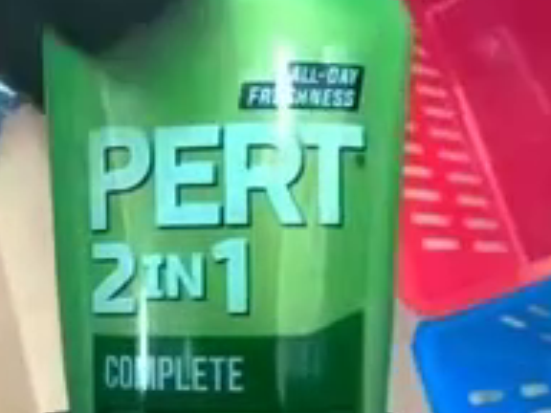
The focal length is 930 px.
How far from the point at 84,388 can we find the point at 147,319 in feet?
0.035

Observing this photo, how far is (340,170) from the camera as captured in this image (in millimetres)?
86

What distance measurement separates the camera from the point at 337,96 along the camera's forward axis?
0.282ft

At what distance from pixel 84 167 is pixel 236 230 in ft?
0.052

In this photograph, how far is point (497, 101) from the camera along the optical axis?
0.938 feet

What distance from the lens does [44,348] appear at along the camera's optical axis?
37.1 centimetres

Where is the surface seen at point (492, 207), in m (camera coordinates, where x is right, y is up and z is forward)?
(0.060, -0.001, 0.280)

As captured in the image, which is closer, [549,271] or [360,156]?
[360,156]

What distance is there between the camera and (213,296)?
0.083 m

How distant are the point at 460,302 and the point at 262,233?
5.99 inches

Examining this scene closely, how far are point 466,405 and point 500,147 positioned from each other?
0.282ft

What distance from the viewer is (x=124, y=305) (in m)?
0.084

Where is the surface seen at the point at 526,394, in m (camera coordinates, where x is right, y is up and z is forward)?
(0.064, -0.049, 0.249)

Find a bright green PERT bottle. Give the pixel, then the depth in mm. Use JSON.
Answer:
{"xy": [222, 339], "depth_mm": 83}

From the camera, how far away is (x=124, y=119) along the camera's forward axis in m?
0.084

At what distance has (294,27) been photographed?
0.084 metres
